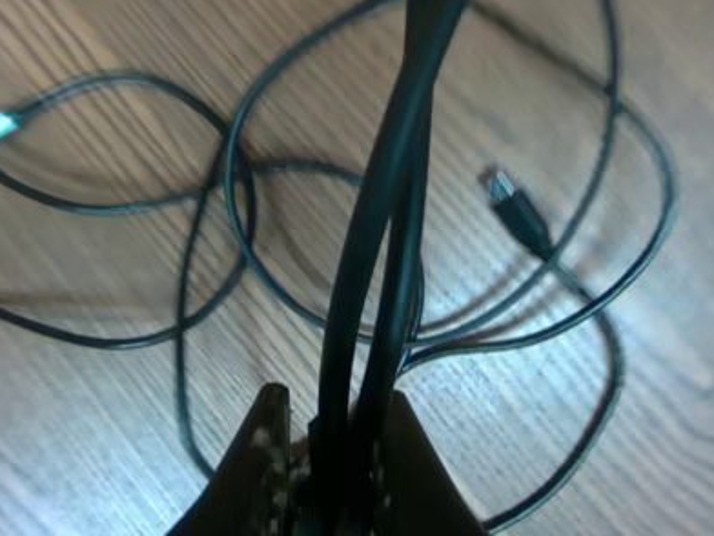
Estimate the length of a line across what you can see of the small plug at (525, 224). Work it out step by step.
True size: about 4.8 cm
Edges: (488, 171), (547, 254)
Size in the image = sqrt((547 - 488)^2 + (254 - 171)^2) = 102 px
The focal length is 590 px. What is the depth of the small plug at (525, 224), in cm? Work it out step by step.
Distance = focal length * true size / size in the image = 590 * 4.8 / 102 = 27.8 cm
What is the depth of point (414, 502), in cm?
6.0
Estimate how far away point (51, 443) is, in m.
0.288
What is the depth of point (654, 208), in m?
0.278
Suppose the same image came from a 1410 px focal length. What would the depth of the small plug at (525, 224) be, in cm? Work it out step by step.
Distance = focal length * true size / size in the image = 1410 * 4.8 / 102 = 66.4 cm
